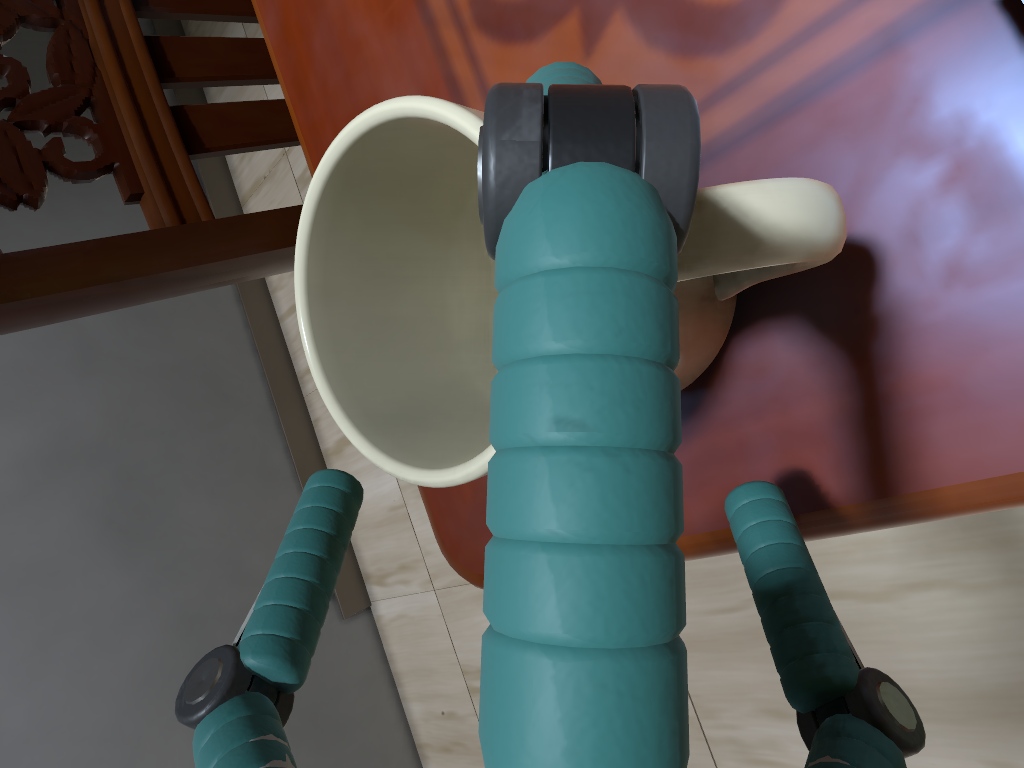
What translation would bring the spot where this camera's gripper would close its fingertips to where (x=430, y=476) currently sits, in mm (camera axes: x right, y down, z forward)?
(-25, 17, -2)

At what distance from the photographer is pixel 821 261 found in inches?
4.50

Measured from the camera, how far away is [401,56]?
24.9cm

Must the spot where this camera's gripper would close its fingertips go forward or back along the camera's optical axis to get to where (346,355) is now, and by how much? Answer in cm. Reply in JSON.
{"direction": "forward", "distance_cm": 2.7}

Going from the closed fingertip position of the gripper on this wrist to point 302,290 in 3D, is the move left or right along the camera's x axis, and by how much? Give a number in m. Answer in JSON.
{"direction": "left", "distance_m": 0.059}

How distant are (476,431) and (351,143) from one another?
0.074 m

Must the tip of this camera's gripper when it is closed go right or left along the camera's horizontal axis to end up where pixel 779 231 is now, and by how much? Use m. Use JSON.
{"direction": "right", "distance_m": 0.035}

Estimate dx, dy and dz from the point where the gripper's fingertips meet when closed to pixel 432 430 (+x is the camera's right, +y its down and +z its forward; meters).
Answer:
(-0.028, 0.009, 0.025)

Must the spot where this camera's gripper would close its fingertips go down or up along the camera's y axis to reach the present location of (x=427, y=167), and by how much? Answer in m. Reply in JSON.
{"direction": "up", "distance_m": 0.056}

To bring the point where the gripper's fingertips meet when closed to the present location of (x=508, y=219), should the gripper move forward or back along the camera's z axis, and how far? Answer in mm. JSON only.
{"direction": "back", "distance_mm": 86}

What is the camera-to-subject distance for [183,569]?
1398 mm

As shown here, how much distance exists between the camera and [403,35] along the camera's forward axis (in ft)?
0.810

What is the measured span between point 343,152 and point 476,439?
73 millimetres

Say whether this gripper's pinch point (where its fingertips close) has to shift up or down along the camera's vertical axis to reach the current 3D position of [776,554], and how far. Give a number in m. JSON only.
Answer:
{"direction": "down", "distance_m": 0.033}

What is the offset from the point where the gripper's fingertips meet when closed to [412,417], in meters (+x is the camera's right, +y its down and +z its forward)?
(-0.033, 0.006, 0.027)

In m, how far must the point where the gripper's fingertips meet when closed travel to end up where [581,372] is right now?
0.092

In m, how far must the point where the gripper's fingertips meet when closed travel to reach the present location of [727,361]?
0.077

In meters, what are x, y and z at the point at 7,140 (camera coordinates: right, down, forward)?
(-0.259, -0.125, 0.314)

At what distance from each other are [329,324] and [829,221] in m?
0.114

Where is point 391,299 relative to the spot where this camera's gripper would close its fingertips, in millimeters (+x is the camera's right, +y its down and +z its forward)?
(-41, -26, 40)
